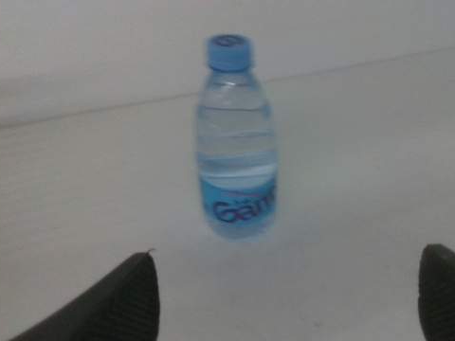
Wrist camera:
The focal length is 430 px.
fingertip approach distance the bottle:
0.18 m
